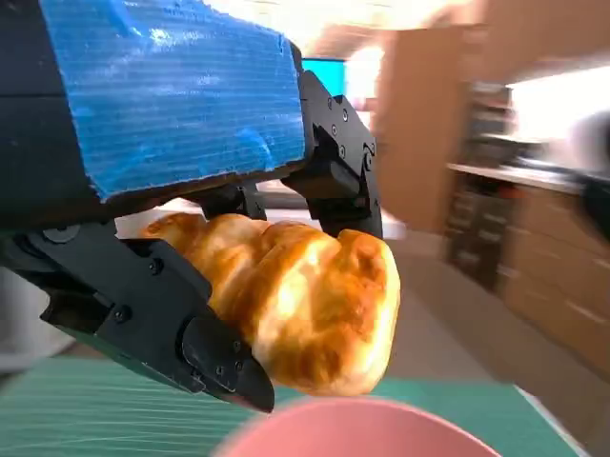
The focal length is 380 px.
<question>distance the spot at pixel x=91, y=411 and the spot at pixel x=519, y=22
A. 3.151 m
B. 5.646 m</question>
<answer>A.</answer>
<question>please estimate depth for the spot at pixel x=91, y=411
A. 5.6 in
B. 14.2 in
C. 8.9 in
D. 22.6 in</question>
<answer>B.</answer>
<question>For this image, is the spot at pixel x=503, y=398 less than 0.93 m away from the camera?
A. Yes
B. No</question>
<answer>A.</answer>
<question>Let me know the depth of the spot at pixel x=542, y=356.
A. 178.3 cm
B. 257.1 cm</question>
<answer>A.</answer>
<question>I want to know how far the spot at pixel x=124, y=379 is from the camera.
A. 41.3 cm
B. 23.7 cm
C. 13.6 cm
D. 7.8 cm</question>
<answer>A.</answer>
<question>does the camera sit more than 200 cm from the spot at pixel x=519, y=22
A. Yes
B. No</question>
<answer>A.</answer>
